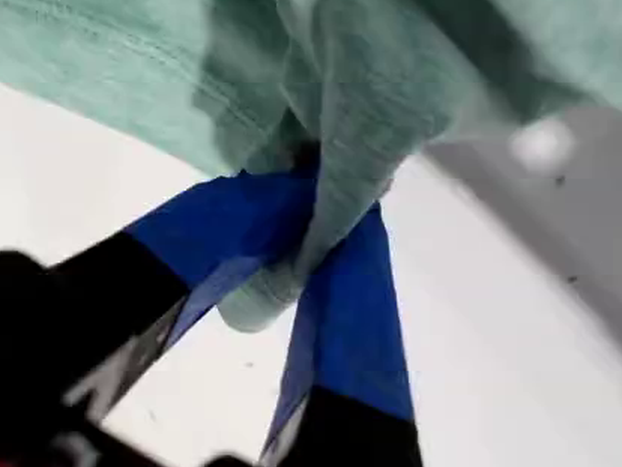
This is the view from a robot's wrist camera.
i need the depth for the point at (x=526, y=346)
Approx. 20.0 cm.
i need the depth for the point at (x=454, y=347)
Approx. 21.4 cm.
i need the depth for the point at (x=254, y=418)
Approx. 28.8 cm.
i need the depth for the point at (x=77, y=200)
Approx. 27.2 cm.
i need the depth for the point at (x=248, y=419)
Approx. 29.0 cm.
